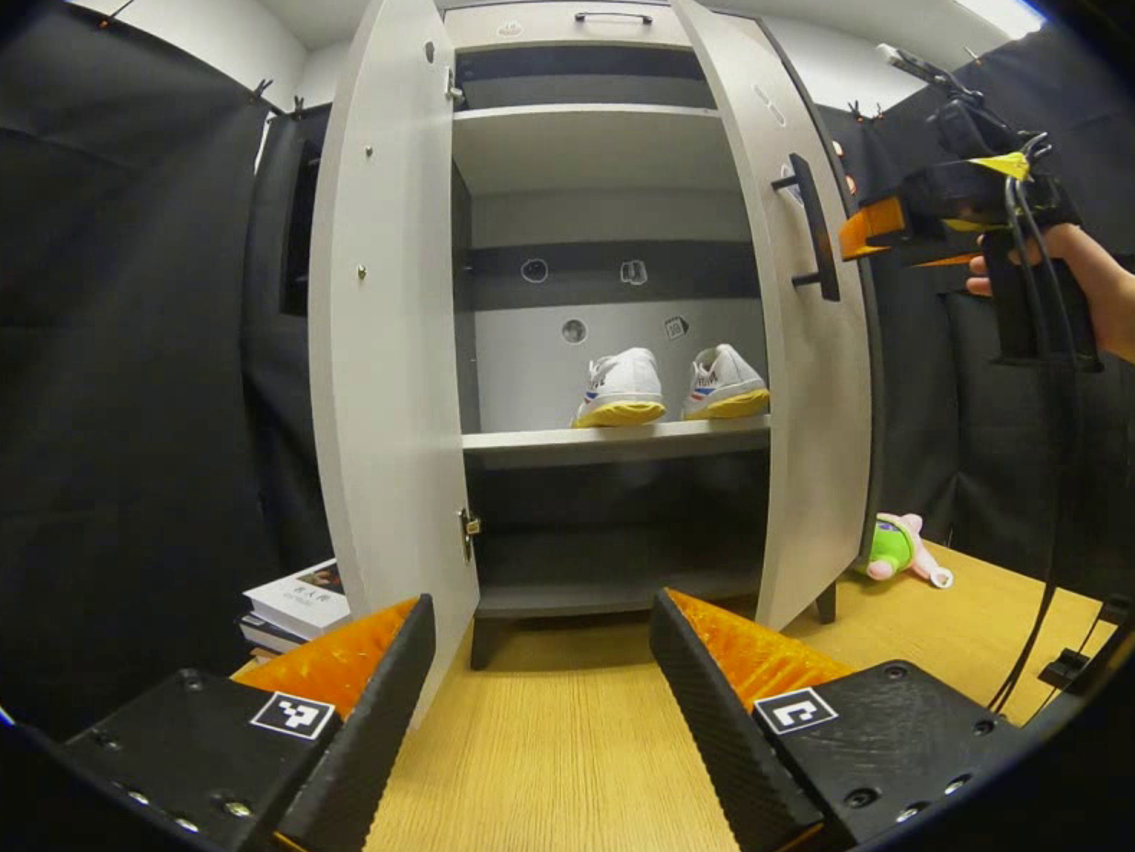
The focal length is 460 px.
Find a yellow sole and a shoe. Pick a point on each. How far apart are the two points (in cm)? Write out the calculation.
Yellow sole: at (616, 415), depth ~ 41.5 cm
Shoe: at (731, 393), depth ~ 39.9 cm
Offset across the image ~ 10.8 cm
Depth offset = 41.5 - 39.9 = 1.6 cm
Total distance = sqrt(offset across the image**2 + depth offset**2) = sqrt(10.8**2 + 1.6**2) = 10.9 cm
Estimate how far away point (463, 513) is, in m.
0.416
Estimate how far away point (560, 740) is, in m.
0.314
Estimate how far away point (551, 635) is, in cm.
51.5
